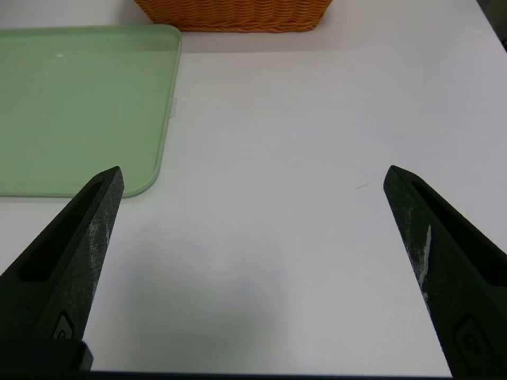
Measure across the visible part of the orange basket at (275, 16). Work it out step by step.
True size ≈ 22.4 cm
Edges: (148, 16), (322, 16)
Size in the image = 322 − 148 = 174 px
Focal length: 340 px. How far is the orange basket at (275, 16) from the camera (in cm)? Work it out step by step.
Depth = focal length × true size ÷ size in the image = 340 × 22.4 ÷ 174 = 43.8 cm
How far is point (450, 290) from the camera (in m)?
0.082
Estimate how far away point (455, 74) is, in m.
0.399
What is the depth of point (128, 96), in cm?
40.6
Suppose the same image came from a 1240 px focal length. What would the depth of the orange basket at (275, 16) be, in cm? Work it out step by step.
Depth = focal length × true size ÷ size in the image = 1240 × 22.4 ÷ 174 = 159.6 cm
